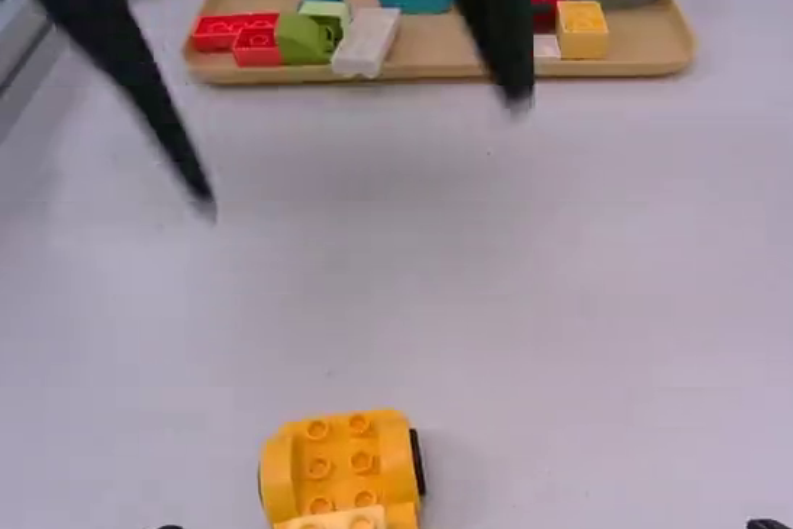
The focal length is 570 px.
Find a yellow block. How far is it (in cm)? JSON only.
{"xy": [583, 31], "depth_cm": 39.9}
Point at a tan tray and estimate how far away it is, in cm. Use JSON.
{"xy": [653, 52], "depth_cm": 42.6}
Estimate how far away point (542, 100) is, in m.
0.395
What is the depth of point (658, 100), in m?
0.395
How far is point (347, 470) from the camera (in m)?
0.213
